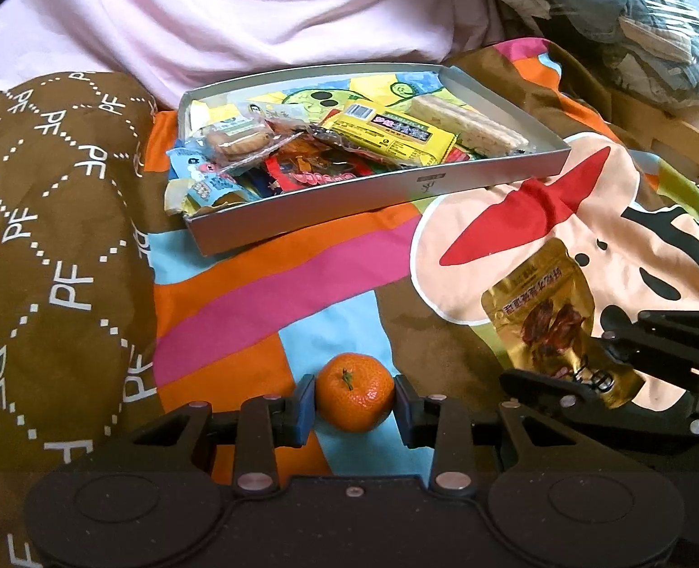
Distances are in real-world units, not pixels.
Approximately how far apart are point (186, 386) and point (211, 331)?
36 mm

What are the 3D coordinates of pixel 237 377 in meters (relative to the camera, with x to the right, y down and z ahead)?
(-0.059, 0.049, 0.167)

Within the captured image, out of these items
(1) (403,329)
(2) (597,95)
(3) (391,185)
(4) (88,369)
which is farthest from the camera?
(2) (597,95)

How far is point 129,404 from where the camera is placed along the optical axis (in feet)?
0.464

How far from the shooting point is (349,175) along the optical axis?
0.254m

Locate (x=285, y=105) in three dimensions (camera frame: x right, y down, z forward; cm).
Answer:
(-6.6, -18.4, 31.2)

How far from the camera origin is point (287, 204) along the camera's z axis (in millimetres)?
203

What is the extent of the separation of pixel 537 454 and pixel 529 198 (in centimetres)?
26.1

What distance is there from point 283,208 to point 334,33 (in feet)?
1.156

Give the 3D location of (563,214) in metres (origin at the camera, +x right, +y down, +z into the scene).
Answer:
(0.193, -0.065, 0.259)

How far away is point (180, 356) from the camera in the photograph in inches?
6.63

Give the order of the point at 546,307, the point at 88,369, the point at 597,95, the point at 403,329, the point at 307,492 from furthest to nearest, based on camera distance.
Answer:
the point at 597,95 > the point at 403,329 > the point at 546,307 > the point at 88,369 > the point at 307,492

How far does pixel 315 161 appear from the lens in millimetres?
254

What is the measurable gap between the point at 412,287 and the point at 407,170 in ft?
0.257

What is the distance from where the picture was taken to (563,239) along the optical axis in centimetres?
24.3

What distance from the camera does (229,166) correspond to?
209 mm

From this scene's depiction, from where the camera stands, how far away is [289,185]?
0.218 meters

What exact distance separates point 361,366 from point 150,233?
0.191 meters

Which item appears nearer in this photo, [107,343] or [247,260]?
[107,343]

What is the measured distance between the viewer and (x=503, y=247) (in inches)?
9.45

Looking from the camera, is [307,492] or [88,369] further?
[88,369]

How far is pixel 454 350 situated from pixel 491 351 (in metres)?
0.026

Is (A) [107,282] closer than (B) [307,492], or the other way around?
(B) [307,492]
